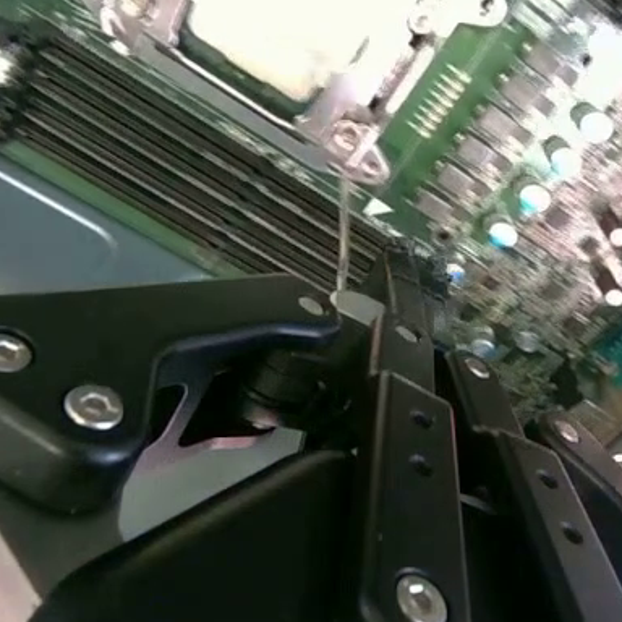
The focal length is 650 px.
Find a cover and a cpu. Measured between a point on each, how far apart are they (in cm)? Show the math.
Cover: pixel (381, 67), depth ≈ 17.9 cm
Cpu: pixel (277, 12), depth ≈ 17.0 cm
Gap across the image ≈ 3.0 cm
Depth gap = 17.9 - 17.0 = 0.9 cm
Total distance = sqrt(gap across the image^2 + depth gap^2) = sqrt(3.0^2 + 0.9^2) = 3.1 cm
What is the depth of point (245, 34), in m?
0.17
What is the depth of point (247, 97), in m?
0.19
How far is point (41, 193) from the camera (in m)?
0.20
